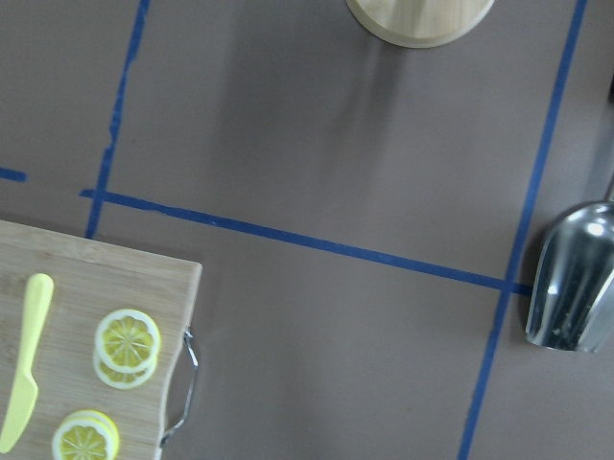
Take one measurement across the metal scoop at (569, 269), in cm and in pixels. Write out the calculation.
True size ≈ 12.6 cm
Edges: (569, 214), (569, 350)
Size in the image = 350 - 214 = 136 px
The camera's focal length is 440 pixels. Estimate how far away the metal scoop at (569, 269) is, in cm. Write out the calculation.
Depth = focal length · true size / size in the image = 440 · 12.6 / 136 = 40.8 cm
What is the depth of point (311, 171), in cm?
42.2
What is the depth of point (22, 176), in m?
0.421
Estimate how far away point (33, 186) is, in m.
0.422
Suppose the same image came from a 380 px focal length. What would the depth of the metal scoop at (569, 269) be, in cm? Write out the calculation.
Depth = focal length · true size / size in the image = 380 · 12.6 / 136 = 35.2 cm
